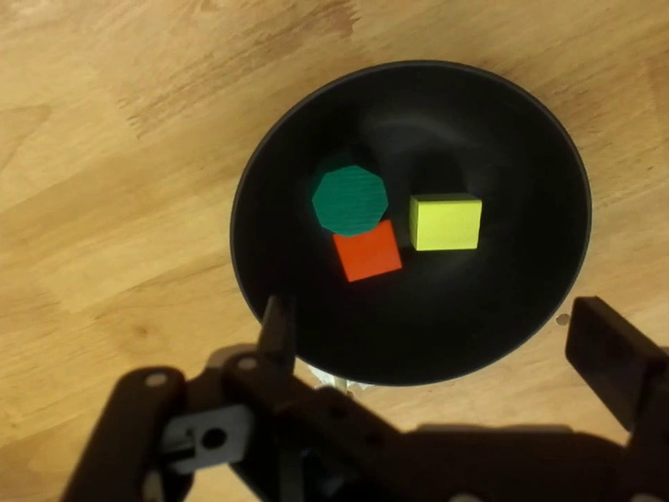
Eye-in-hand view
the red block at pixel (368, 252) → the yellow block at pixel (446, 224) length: 0.05 m
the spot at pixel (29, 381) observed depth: 0.37 m
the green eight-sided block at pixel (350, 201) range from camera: 0.26 m
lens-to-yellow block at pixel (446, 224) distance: 0.28 m
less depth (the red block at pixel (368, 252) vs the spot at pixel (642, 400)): the spot at pixel (642, 400)
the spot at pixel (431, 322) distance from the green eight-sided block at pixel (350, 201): 0.10 m
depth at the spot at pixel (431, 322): 0.31 m
